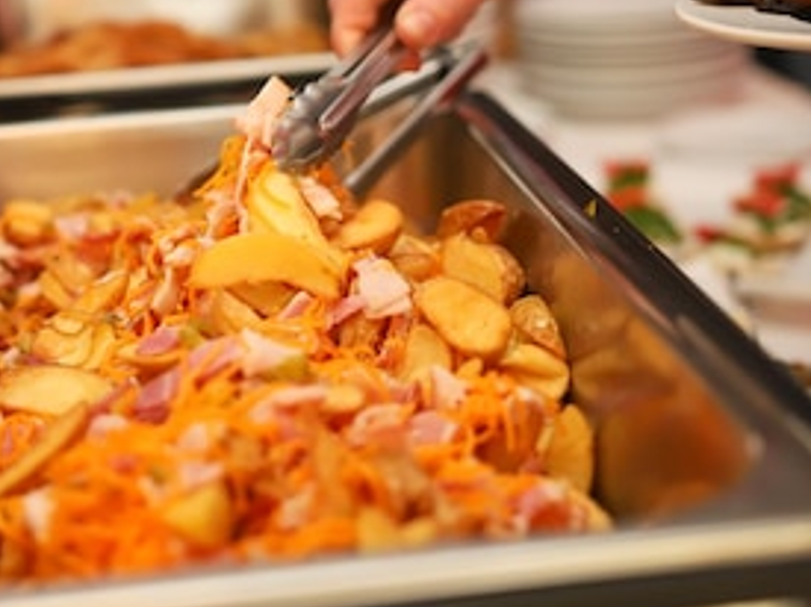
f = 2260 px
Q1. Which is nearer to us in this shot, the buffet food at [169, 390] or the metal tongs at [370, 98]? Reply in plain English.
A1. the buffet food

Q2. Distance of the metal tongs at [370, 98] relative to the buffet food at [169, 390]? Reply in plain English.
A2. That's roughly 0.277 metres.

Q3. the depth at pixel [800, 543]? Reply in plain English.
A3. 0.573 metres from the camera.

Q4. Tell me the distance from the viewpoint to pixel [104, 154]. Reply in plain English.
A4. Pixel [104, 154] sits about 1.055 metres away.

Q5. Looking at this photo, what's the depth of pixel [768, 514]? Reply in plain English.
A5. It's 0.579 metres away.

Q6. How far into the scene is pixel [210, 469], counting from the camera? Reply in plain English.
A6. Estimated at 0.651 metres.

